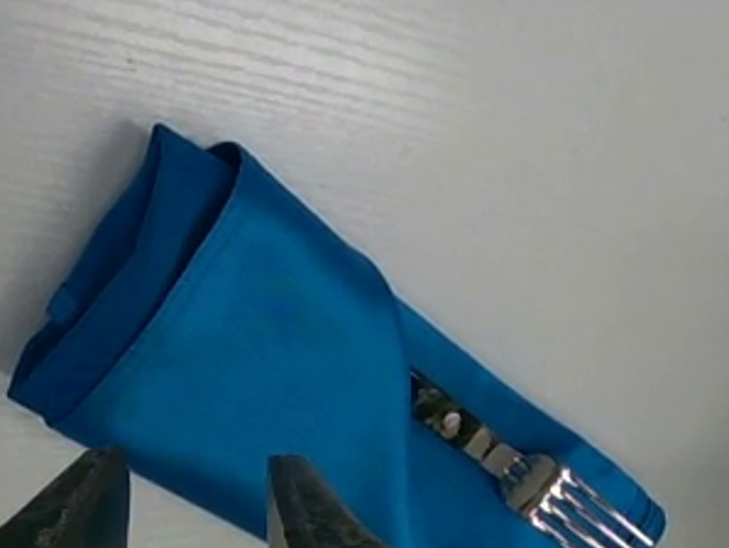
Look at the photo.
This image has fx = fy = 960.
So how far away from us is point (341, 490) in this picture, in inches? 11.3
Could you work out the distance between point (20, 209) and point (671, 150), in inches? 9.0
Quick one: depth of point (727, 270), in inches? 15.4
